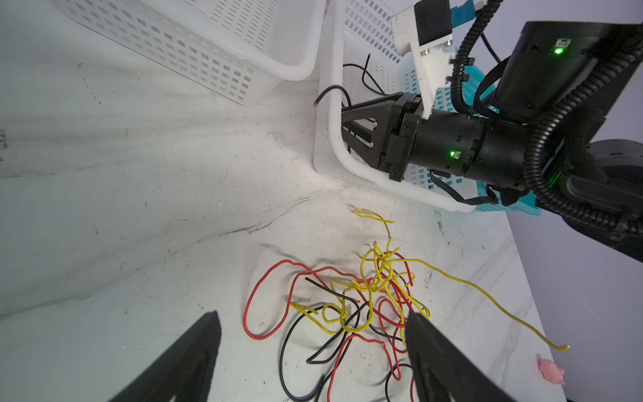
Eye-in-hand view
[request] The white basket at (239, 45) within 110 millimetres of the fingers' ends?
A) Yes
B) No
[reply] B) No
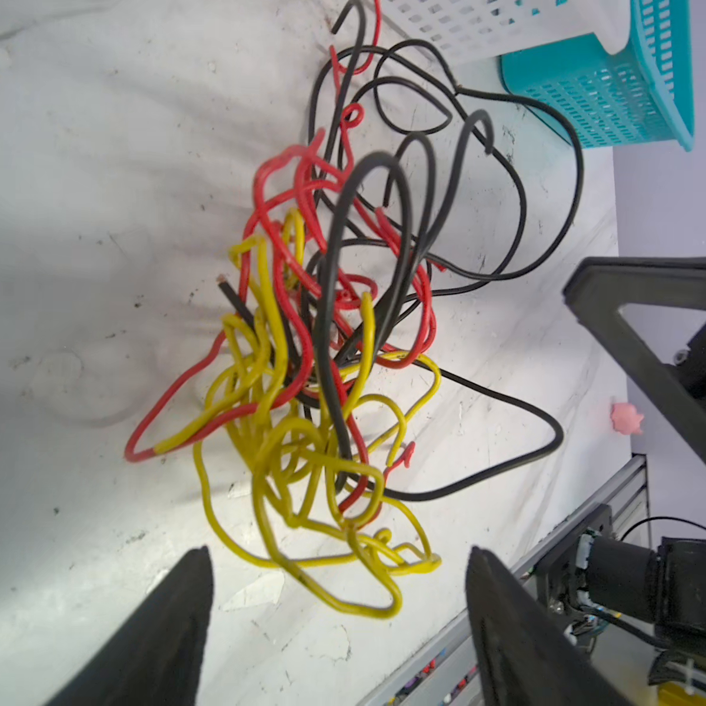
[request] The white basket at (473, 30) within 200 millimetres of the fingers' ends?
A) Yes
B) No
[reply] B) No
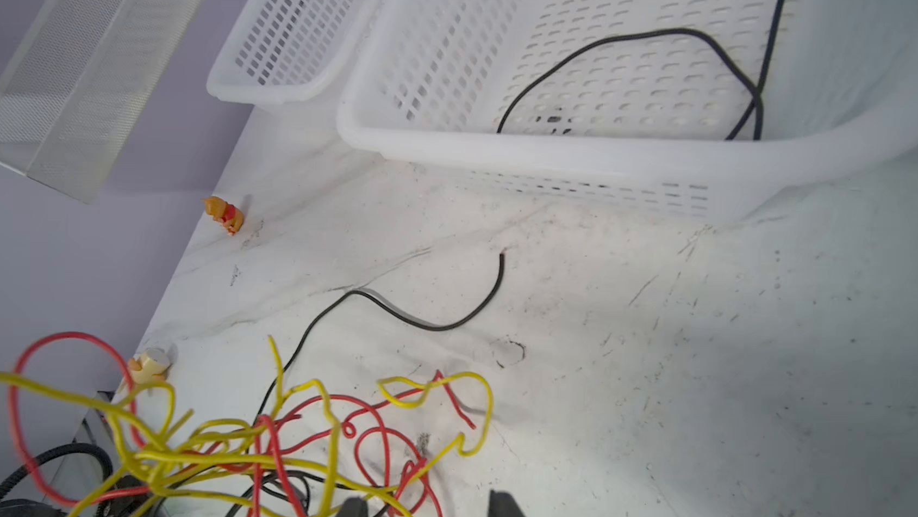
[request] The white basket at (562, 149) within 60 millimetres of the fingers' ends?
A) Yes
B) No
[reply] B) No
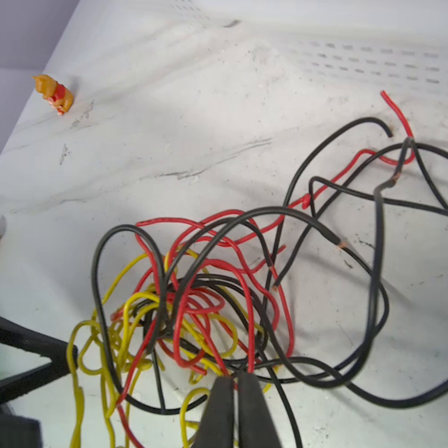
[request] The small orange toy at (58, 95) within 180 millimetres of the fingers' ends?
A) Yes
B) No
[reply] B) No
